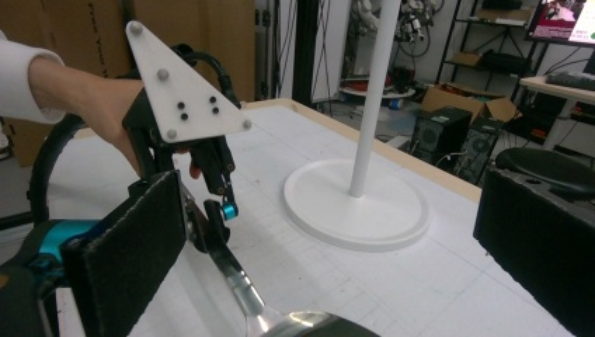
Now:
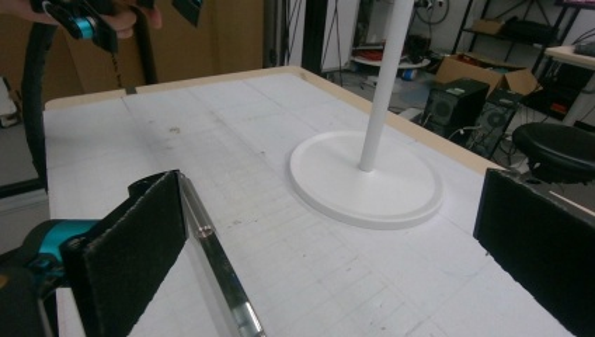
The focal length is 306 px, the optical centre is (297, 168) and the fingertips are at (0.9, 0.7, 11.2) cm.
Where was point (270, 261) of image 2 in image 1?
[267, 284]
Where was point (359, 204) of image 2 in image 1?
[351, 228]
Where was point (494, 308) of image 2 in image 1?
[481, 322]
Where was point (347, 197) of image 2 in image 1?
[339, 221]
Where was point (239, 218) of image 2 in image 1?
[236, 244]
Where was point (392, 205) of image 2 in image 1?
[381, 228]
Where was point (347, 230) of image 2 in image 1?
[339, 253]
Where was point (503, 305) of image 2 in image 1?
[489, 320]
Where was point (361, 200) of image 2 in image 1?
[352, 224]
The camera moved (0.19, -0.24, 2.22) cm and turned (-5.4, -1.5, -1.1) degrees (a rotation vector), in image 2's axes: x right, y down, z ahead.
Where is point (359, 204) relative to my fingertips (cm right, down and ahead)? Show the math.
Match in image 1: (351, 228)
Lens distortion: small
Without the rotation = (351, 228) rotated by (5.4, 1.5, 1.1) degrees = (358, 200)
Disparity in y = 200 - 204 = -4 px, too small to triangulate
Depth ≈ 35.1 cm
Right of the camera = (x - centre x) · depth / focal length = (359 - 297) · 35.1 / 306 = 7.1 cm
Down from the camera = (y - centre y) · depth / focal length = (204 - 168) · 35.1 / 306 = 4.1 cm
Offset = (right, down, depth) - fingertips = (7.1, 4.1, 35.1) - (0.9, 0.7, 11.2) = (6.2, 3.4, 23.9) cm
Is that point where the fingertips would close? no
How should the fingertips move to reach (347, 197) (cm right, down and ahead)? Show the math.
Match in image 1: (339, 221)
Lens distortion: small
Without the rotation = (339, 221) rotated by (5.4, 1.5, 1.1) degrees = (346, 193)
Disparity in y = 193 - 197 = -4 px, too small to triangulate
Depth ≈ 35.9 cm
Right of the camera = (x - centre x) · depth / focal length = (347 - 297) · 35.9 / 306 = 5.9 cm
Down from the camera = (y - centre y) · depth / focal length = (197 - 168) · 35.9 / 306 = 3.4 cm
Offset = (right, down, depth) - fingertips = (5.9, 3.4, 35.9) - (0.9, 0.7, 11.2) = (5.0, 2.7, 24.7) cm
Is that point where the fingertips would close? no
